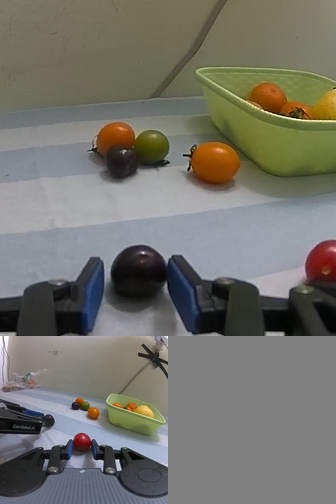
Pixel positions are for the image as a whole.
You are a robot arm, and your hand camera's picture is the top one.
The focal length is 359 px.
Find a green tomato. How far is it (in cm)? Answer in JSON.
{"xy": [151, 147], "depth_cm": 27.8}
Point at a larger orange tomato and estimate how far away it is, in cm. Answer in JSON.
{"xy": [216, 162], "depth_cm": 25.4}
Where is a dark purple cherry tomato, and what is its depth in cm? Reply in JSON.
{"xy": [139, 271], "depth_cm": 14.9}
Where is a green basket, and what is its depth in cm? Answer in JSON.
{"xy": [299, 147], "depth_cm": 25.5}
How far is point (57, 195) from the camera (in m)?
0.249
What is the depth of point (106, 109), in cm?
41.8
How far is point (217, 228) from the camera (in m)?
0.219
